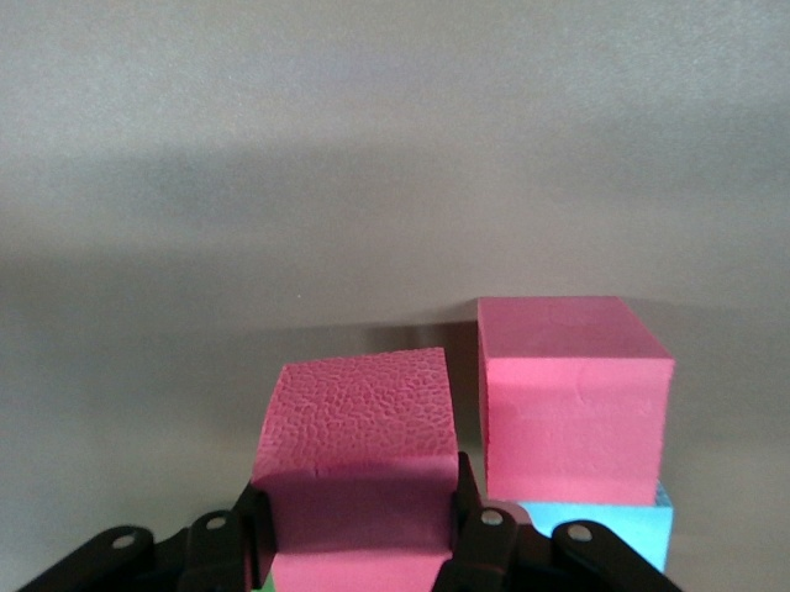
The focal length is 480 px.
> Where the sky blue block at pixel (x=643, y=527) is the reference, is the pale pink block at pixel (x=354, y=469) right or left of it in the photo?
left
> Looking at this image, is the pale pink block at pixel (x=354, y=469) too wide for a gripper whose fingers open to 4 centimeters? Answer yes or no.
Yes.
